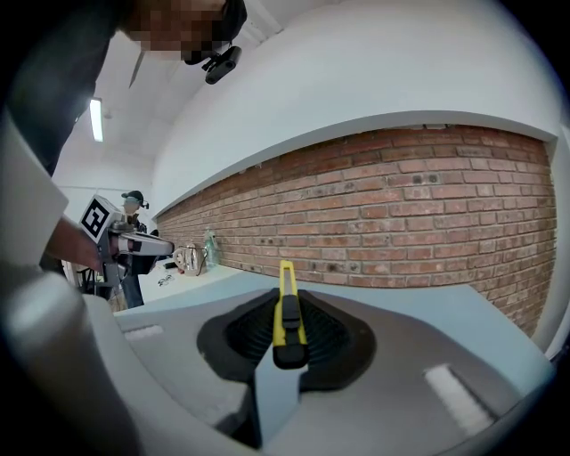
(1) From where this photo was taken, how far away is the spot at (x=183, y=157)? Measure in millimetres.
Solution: 1122
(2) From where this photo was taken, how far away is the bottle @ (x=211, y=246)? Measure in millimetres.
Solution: 900
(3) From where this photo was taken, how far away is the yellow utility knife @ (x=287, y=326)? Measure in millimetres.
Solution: 61
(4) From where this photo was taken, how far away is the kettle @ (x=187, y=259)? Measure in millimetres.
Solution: 727
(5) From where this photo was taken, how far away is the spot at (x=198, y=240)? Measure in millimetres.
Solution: 1196
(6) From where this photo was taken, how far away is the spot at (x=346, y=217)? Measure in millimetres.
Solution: 530
